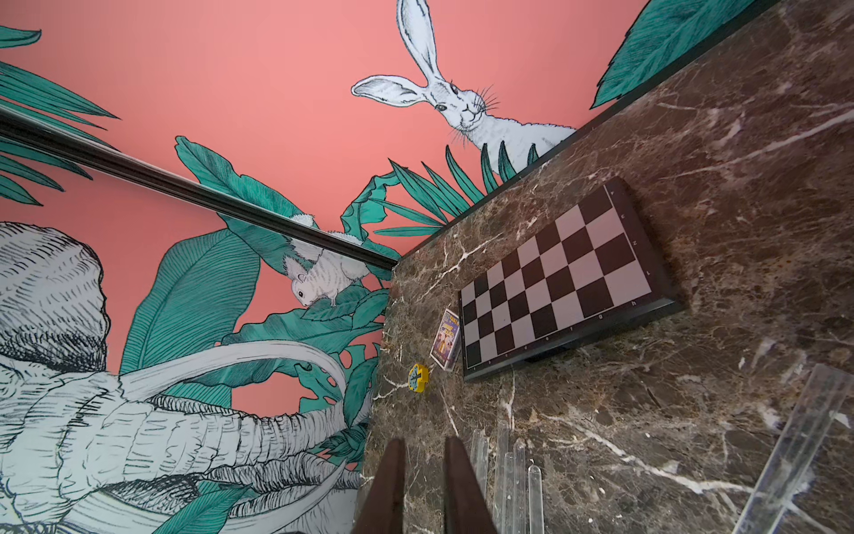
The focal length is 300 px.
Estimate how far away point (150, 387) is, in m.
0.595
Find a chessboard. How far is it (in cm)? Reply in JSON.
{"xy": [582, 284], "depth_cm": 32.3}
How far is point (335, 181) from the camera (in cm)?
64.5
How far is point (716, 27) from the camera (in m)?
0.324
